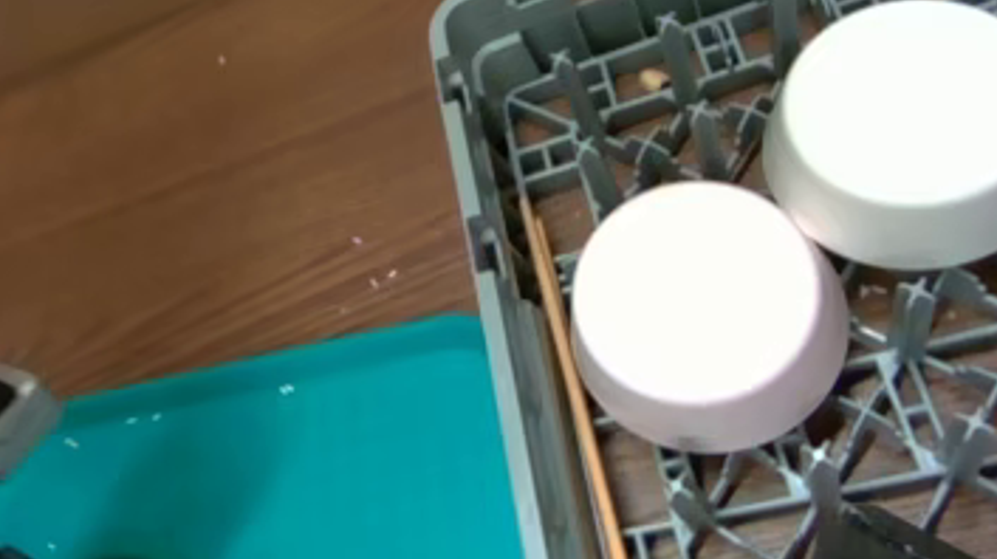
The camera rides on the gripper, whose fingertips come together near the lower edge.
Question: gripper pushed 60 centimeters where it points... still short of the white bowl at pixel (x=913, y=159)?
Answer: no

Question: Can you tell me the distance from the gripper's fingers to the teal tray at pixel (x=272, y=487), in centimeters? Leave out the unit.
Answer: 44.4

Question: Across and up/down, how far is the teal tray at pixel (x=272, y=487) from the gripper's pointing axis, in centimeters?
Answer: left by 6.4 / down by 28.3

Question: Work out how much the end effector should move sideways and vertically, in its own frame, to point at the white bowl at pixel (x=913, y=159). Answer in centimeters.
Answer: right by 20.8 / down by 5.7

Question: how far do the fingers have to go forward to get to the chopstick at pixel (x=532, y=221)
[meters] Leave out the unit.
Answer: 0.381

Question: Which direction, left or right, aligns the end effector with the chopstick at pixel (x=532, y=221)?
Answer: right

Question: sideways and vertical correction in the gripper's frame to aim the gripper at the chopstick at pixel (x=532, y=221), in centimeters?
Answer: right by 7.9 / down by 13.8

